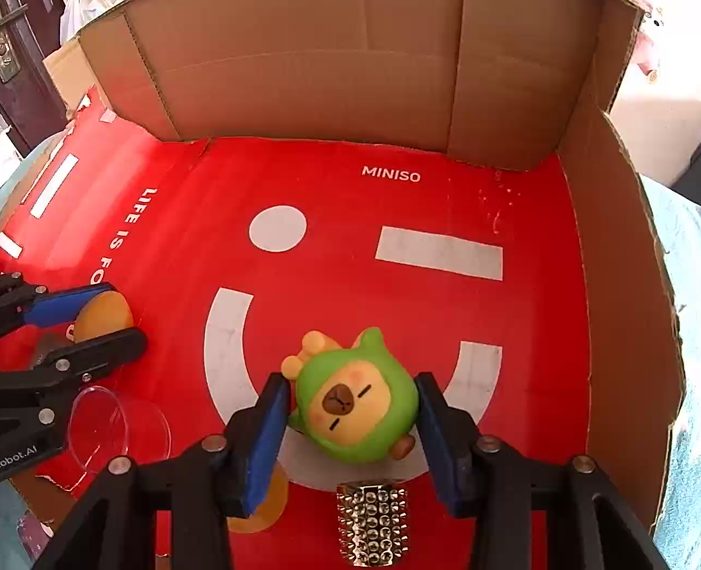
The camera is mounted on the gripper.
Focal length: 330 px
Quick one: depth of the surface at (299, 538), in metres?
It's 0.103 metres away.

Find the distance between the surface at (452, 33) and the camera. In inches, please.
About 4.9 inches.

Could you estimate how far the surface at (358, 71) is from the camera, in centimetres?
Estimated at 15.9 centimetres.

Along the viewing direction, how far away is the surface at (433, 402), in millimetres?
The depth is 93 millimetres.

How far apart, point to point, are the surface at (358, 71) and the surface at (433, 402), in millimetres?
They're about 170 millimetres apart.

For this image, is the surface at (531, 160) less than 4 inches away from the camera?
no

